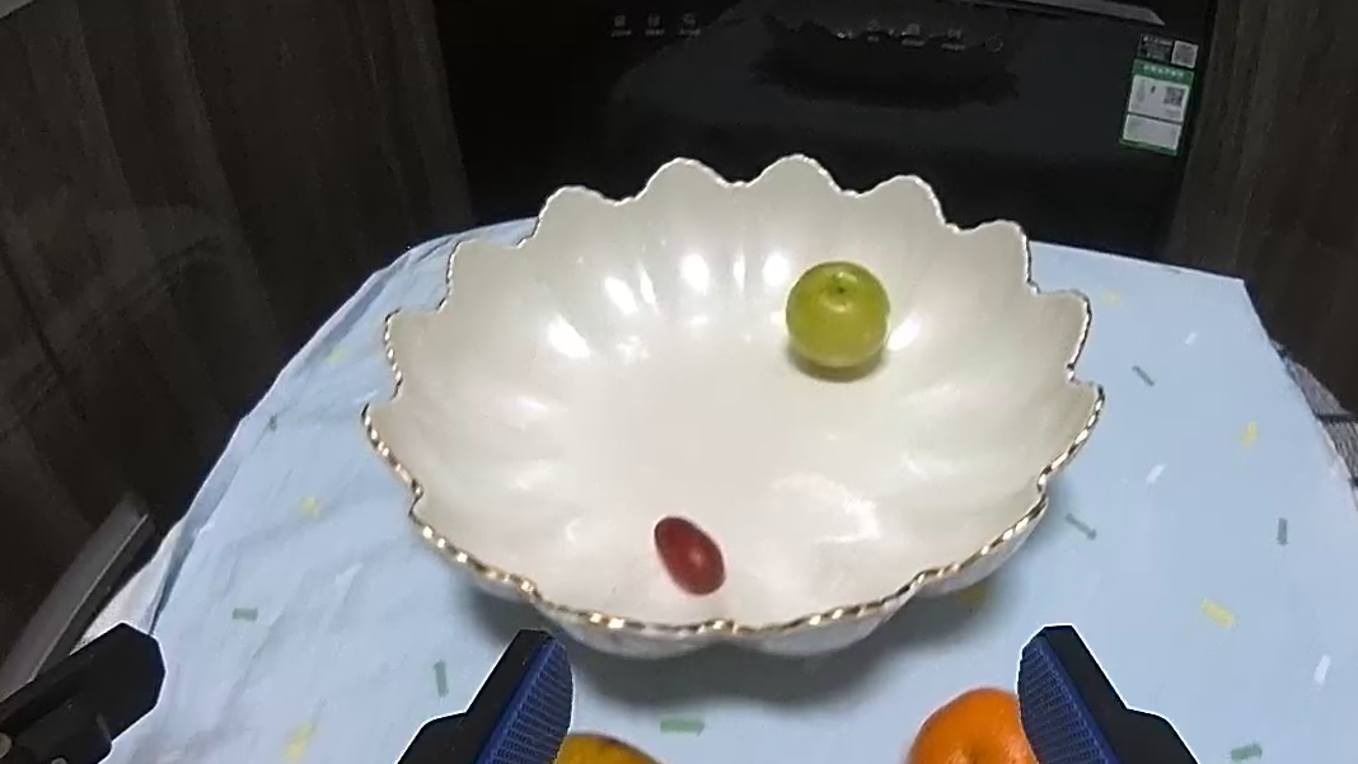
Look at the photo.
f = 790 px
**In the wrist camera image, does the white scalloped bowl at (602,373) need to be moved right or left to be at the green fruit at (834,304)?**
right

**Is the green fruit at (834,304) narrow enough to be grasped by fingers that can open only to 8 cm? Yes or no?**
yes

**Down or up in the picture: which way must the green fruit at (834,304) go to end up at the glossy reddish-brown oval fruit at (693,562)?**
down

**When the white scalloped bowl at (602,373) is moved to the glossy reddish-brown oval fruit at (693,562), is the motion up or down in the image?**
down

